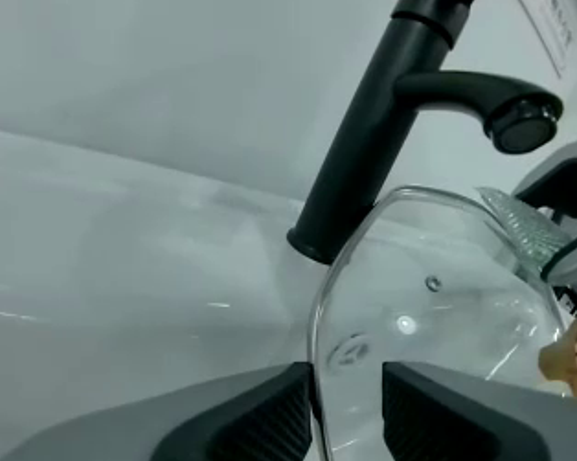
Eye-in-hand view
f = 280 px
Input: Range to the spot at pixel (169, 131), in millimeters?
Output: 209 mm
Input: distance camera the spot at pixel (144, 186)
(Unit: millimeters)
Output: 160 mm
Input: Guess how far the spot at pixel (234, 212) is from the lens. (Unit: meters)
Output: 0.181 m
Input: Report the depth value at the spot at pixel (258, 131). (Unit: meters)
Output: 0.231 m
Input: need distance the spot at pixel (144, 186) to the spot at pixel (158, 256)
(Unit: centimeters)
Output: 5.2 cm
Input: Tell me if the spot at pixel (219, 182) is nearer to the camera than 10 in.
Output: yes
